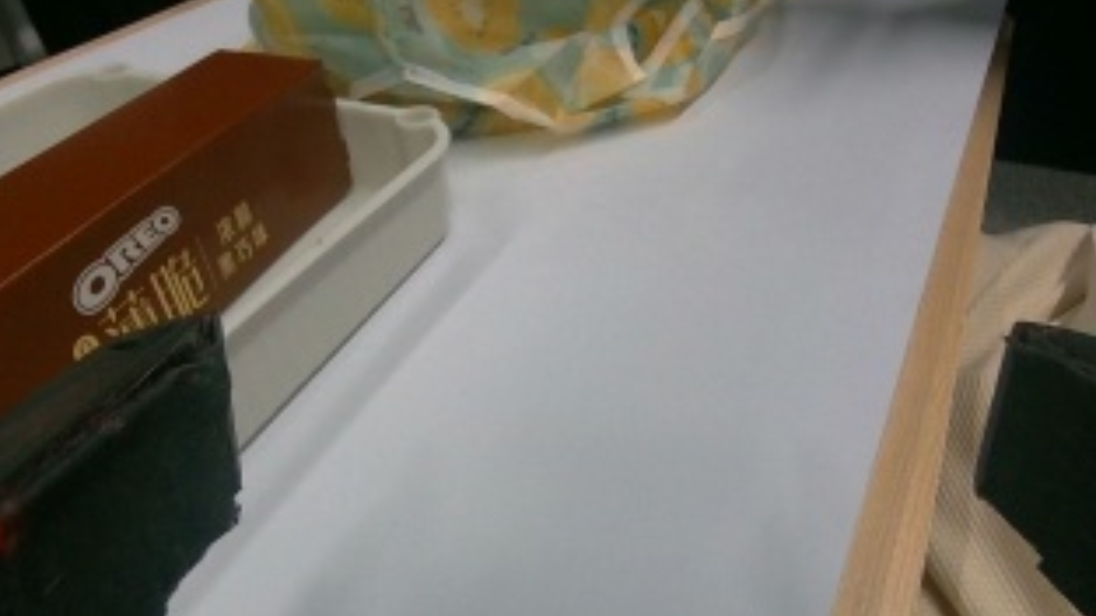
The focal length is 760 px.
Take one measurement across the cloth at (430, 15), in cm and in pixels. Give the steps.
Real size: about 25.6 cm
Edge pixels: (250, 15), (754, 15)
Size in the image = 754 - 250 = 504 px
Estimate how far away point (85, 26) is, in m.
1.564
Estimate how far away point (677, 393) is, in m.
0.219
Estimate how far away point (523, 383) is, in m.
0.226
